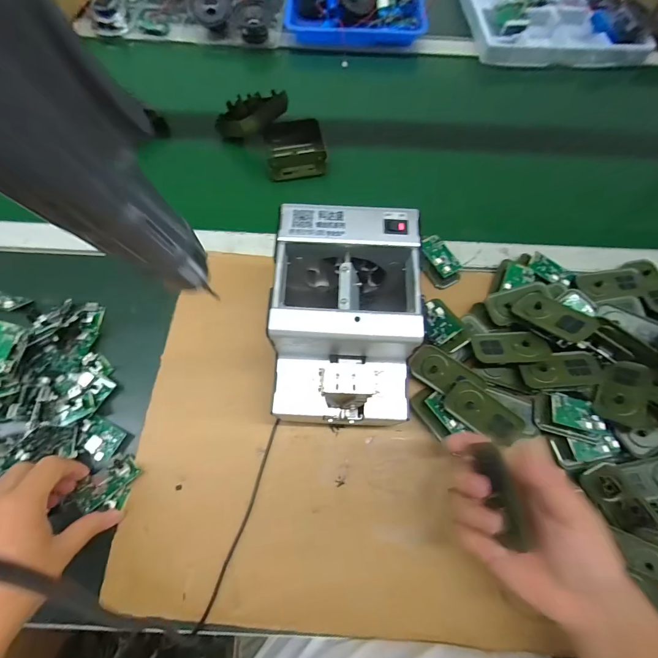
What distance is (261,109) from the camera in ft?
1.611

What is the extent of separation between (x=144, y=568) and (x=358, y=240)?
366mm

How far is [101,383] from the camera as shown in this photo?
391mm

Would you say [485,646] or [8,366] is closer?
[485,646]

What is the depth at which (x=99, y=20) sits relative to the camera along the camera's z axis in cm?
60.0

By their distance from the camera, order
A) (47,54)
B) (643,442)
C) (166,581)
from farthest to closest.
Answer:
(643,442), (166,581), (47,54)

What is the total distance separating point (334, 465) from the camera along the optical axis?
37.0 centimetres

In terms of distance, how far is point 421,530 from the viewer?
1.124ft

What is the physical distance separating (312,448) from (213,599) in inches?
6.35

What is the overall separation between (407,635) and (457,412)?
20.5cm

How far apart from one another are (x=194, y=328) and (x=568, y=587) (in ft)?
1.375

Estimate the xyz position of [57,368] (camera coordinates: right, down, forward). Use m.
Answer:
(-0.308, 0.045, 0.395)

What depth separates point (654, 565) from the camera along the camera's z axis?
1.052ft

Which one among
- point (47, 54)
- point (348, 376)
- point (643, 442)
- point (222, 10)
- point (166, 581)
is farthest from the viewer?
point (222, 10)

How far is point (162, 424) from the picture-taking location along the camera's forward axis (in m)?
0.382

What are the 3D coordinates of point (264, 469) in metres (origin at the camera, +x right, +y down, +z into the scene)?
(-0.068, 0.148, 0.367)

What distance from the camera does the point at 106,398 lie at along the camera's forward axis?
0.391m

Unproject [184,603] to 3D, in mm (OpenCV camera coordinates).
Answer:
(-134, 255, 324)

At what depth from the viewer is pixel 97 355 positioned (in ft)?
1.343

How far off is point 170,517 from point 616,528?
439 millimetres

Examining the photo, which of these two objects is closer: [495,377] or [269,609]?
[269,609]

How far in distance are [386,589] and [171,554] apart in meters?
0.208

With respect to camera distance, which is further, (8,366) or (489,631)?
(8,366)
